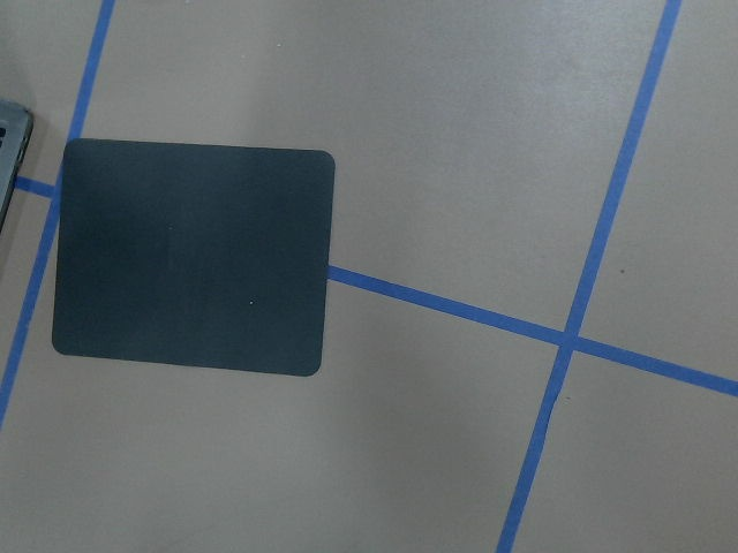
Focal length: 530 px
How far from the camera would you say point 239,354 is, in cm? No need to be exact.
approximately 39 cm
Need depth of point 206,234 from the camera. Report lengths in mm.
approximately 396 mm
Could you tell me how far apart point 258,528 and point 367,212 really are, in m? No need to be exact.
approximately 0.25 m
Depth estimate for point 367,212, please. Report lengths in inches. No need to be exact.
approximately 15 in
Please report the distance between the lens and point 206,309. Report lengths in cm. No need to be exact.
approximately 40 cm
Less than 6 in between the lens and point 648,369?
no
